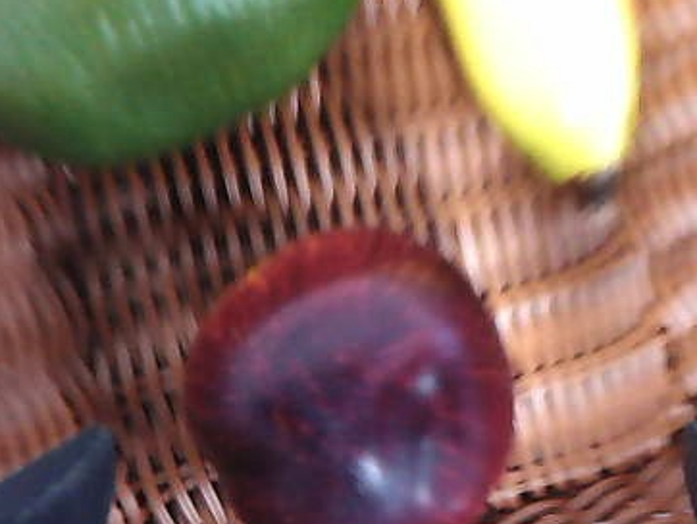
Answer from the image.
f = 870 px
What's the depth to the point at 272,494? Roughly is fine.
6 inches.
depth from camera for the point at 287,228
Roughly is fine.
8 inches.
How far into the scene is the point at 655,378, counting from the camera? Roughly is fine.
8 inches.
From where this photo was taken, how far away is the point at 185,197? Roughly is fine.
8 inches.
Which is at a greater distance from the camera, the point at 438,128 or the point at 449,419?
The point at 438,128.
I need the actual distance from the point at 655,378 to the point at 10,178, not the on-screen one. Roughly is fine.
6 inches.
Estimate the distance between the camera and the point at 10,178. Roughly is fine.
7 inches.
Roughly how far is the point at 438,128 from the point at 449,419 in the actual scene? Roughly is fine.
4 inches.
